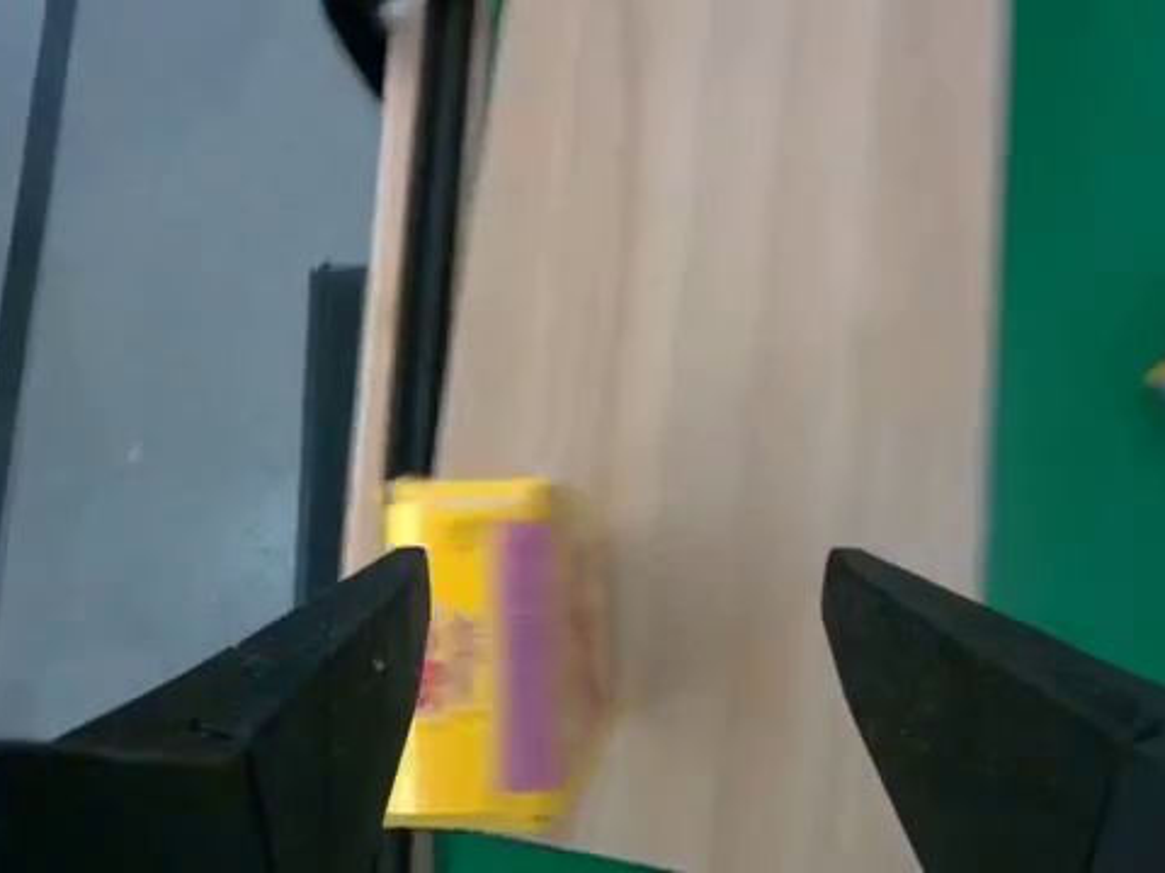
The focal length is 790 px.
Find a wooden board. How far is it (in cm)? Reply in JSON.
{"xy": [722, 352], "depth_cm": 29.1}
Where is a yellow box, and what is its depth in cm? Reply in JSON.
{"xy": [515, 699], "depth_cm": 15.6}
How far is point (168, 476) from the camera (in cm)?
129.8
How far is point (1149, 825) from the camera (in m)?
0.055
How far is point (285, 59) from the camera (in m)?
1.385
